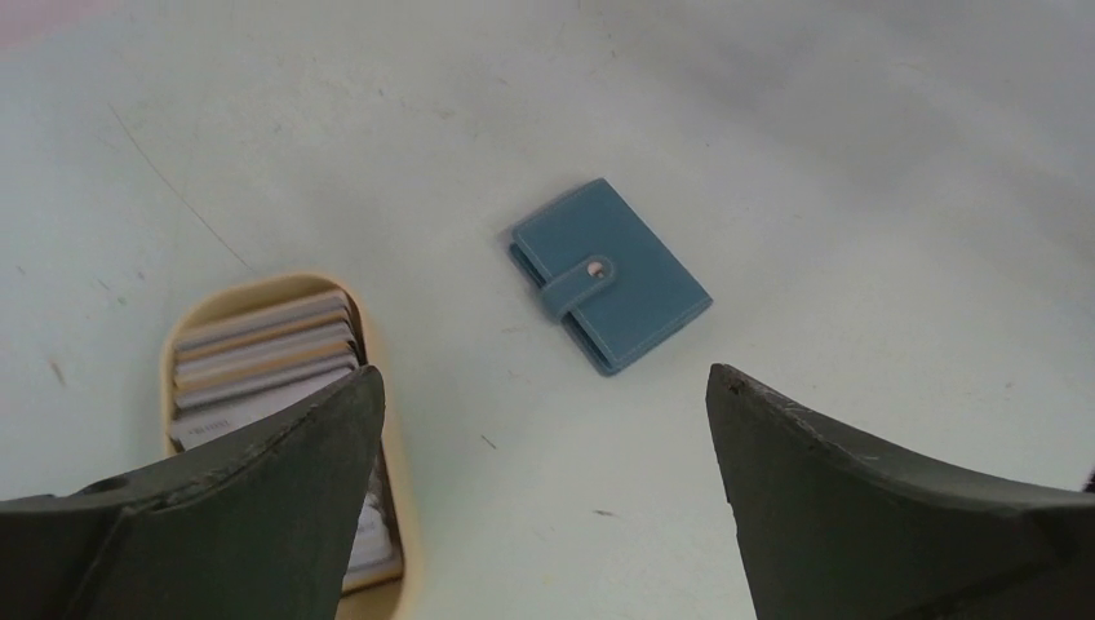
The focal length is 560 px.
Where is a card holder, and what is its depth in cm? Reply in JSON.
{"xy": [621, 293], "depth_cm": 31.8}
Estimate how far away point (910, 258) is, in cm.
35.4
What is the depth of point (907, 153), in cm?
38.9
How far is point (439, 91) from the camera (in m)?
0.406
